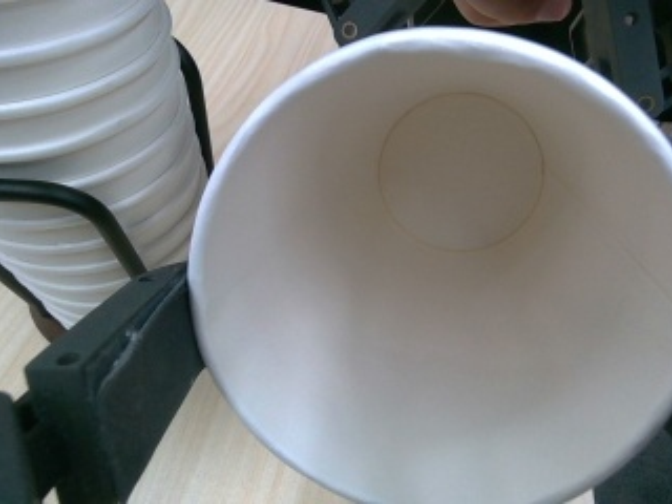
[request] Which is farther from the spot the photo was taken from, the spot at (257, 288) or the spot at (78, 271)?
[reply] spot at (78, 271)
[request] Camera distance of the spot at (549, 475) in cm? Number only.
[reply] 7.9
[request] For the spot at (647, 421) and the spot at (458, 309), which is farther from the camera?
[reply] spot at (458, 309)
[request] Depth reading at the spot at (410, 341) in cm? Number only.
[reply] 11.0
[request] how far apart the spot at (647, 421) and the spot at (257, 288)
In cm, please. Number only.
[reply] 7.3
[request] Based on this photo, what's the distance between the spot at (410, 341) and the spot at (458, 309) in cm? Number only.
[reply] 1.8
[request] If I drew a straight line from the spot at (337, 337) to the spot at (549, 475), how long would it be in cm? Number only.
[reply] 5.0
